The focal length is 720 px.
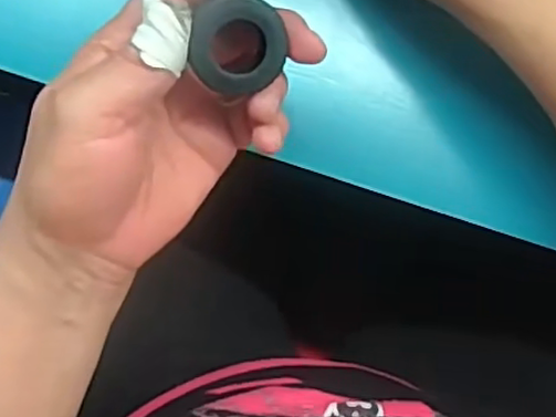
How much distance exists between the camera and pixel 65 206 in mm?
268

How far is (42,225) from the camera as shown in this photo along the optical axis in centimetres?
27.1

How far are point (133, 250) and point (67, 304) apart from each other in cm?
3.3

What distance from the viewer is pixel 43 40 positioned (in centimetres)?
34.3

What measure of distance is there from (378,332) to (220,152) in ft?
0.94

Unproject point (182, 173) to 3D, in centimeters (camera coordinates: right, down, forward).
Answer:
(-3.8, -1.5, 30.0)

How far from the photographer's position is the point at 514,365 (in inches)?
19.84

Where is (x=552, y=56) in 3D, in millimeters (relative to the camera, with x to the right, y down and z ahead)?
(112, -62, 282)

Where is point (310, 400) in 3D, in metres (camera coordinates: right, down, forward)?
(0.017, 0.097, 0.364)

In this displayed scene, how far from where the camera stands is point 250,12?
0.862 feet

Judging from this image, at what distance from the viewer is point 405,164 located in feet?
1.19

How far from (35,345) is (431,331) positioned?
0.32 m

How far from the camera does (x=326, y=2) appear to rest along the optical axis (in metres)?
0.36

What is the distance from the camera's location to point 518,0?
0.28 meters

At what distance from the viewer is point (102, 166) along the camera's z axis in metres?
0.27
